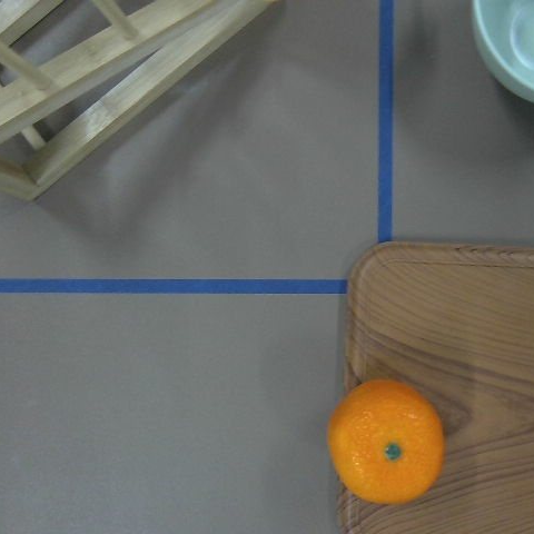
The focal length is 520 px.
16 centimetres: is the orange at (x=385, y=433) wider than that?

Nope.

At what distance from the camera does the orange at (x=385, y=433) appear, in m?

0.294

